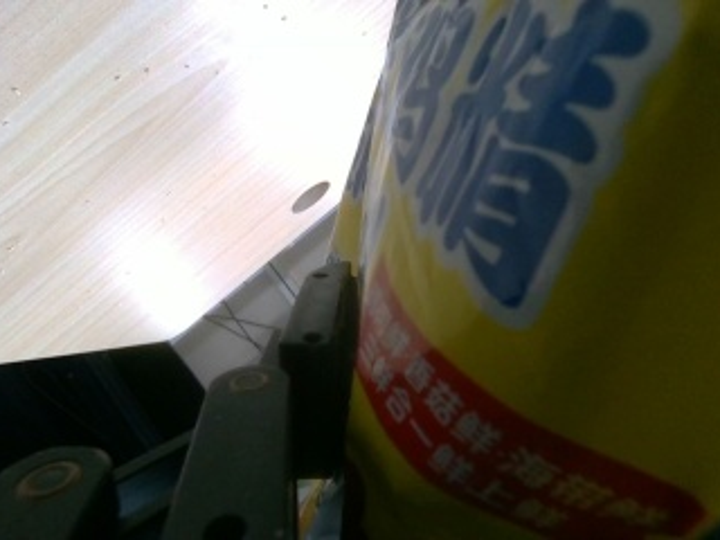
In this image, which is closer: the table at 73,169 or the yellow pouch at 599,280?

the yellow pouch

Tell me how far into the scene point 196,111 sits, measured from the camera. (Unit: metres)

0.282 m

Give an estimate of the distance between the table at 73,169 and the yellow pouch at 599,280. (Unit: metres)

0.276 m

